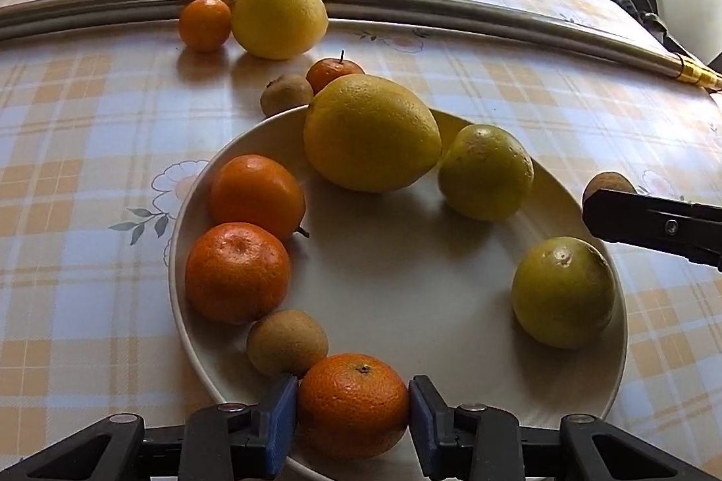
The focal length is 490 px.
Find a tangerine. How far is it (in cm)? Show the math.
Position in the image: (353, 404)
Endpoints: (350, 459), (356, 353)
Apparent size = sqrt((356 - 350)^2 + (459 - 353)^2) = 106 px
Physical size: about 3.1 cm
Distance = focal length * physical size / apparent size = 490 * 3.1 / 106 = 14.3 cm
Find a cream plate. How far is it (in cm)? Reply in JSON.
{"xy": [426, 285], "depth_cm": 21.5}
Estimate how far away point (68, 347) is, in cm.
17.3
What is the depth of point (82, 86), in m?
0.259
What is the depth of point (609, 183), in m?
0.176
